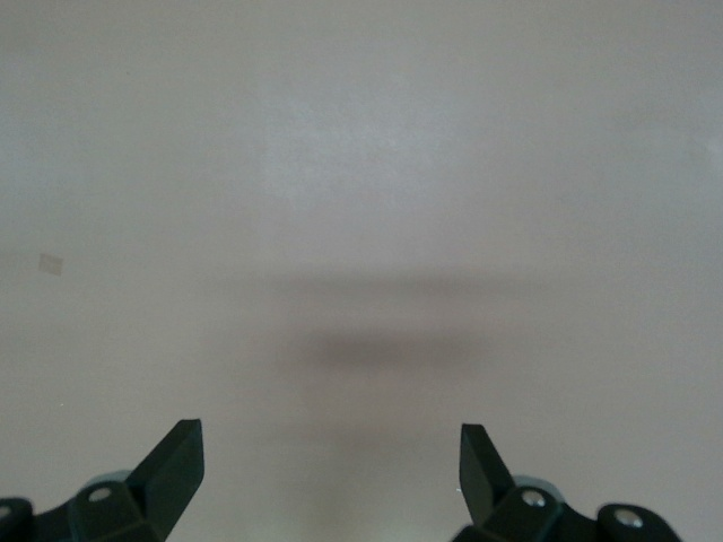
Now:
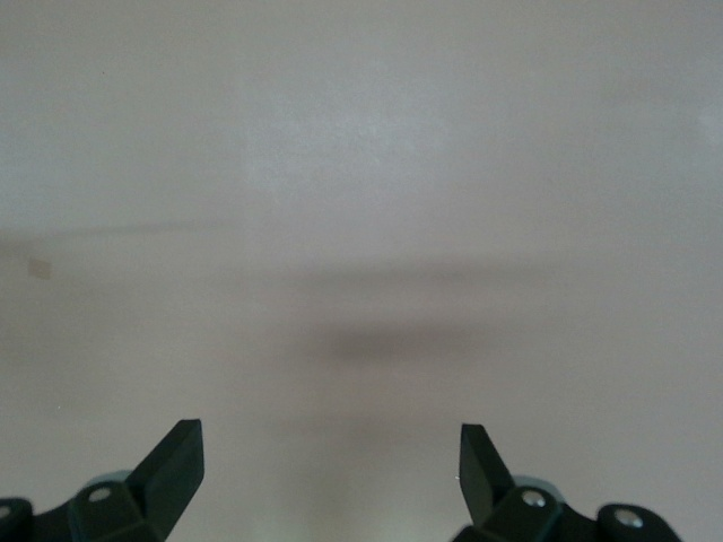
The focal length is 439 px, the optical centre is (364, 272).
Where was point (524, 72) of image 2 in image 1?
[542, 94]
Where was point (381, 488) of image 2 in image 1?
[382, 497]
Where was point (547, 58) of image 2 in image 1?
[564, 81]
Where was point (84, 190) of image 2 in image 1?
[100, 187]
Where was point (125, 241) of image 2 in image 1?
[140, 240]
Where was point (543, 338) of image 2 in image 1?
[549, 354]
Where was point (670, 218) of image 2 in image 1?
[676, 242]
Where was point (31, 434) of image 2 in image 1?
[31, 430]
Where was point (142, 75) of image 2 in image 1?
[167, 77]
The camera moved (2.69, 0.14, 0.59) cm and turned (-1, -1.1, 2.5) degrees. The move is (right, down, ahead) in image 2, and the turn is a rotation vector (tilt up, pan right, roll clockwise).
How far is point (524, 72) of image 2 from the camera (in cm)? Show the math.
Same point in image 1: (542, 94)
Lens distortion: small
Corrected for the turn = (542, 94) rotated by (1, 1.1, -2.5) degrees = (545, 76)
Parallax in x = 545 − 524 = 21 px
Pixels from centre = 545 − 364 = 181 px
Depth = (focal length × move right − pixels from centre × move ahead) / parallax = (439 × 2.69 − 181 × 0.59) / 21 = (1180.91 − 106.79) / 21 = 1074.12 / 21 = 51.1 cm
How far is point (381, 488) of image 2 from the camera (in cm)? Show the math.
Same point in image 1: (382, 497)
Lens distortion: small
Corrected for the turn = (382, 497) rotated by (1, 1.1, -2.5) degrees = (400, 486)
Parallax in x = 400 − 381 = 19 px
Pixels from centre = 400 − 364 = 36 px
Depth = (focal length × move right − pixels from centre × move ahead) / parallax = (439 × 2.69 − 36 × 0.59) / 19 = (1180.91 − 21.24) / 19 = 1159.67 / 19 = 61.0 cm
